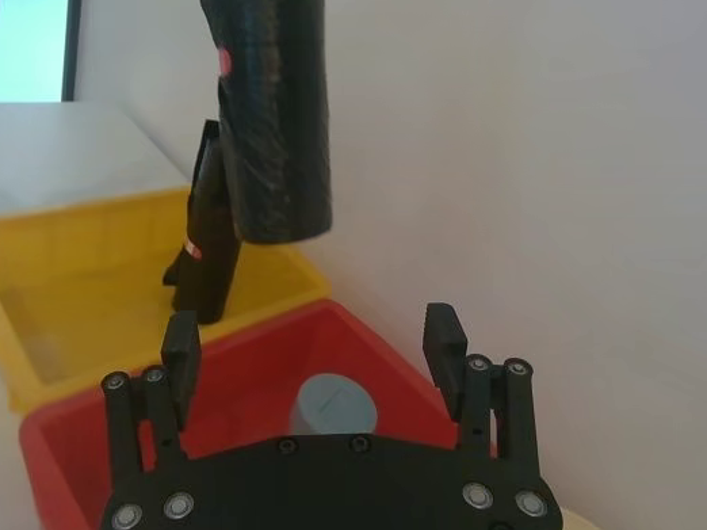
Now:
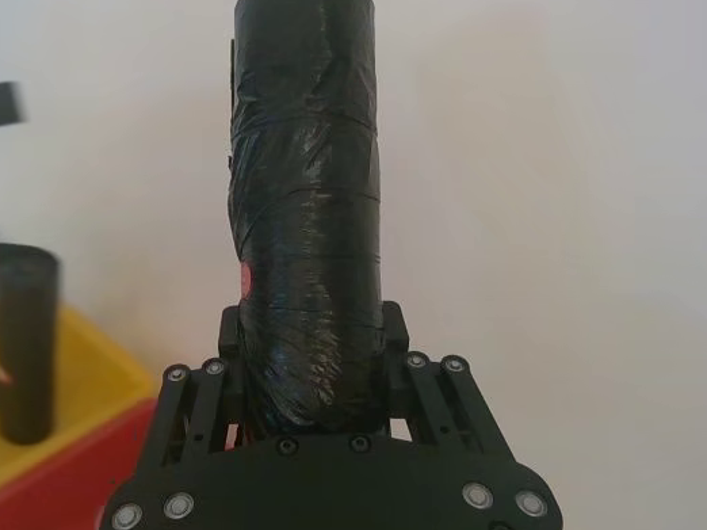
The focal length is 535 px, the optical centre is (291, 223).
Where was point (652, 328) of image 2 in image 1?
out of view
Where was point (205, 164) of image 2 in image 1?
[425, 65]
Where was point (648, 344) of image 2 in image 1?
out of view
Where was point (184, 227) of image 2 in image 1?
[384, 132]
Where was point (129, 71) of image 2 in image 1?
out of view
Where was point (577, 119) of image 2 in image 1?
out of view
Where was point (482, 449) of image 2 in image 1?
on the gripper
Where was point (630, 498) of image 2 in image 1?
out of view
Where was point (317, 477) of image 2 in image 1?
on the gripper
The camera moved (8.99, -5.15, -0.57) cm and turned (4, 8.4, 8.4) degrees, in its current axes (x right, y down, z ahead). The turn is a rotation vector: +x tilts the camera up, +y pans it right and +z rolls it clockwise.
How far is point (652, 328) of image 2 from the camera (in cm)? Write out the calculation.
In image 1: out of view, so can't triangulate
Estimated depth ~ 23.6 cm
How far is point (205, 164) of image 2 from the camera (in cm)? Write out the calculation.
In image 1: (425, 65)
Lens distortion: small
Corrected for the turn = (425, 65) rotated by (-4, -8.4, -8.4) degrees = (322, 96)
Parallax in x = 322 - 205 = 117 px
Pixels from centre = 322 - 291 = 31 px
Depth = (focal length * move right - pixels from centre * move ahead) / parallax = (535 * 8.99 - 31 * (-0.57)) / 117 = (4809.65 - (-17.67)) / 117 = 4827.32 / 117 = 41.3 cm
